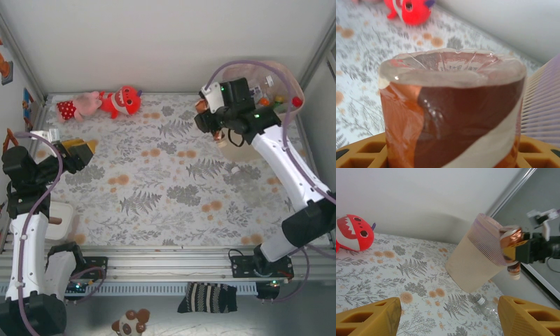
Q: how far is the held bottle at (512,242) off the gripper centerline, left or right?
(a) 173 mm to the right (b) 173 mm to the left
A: (a) 173 mm to the right
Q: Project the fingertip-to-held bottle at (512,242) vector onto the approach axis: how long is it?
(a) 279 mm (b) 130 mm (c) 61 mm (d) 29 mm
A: (a) 279 mm
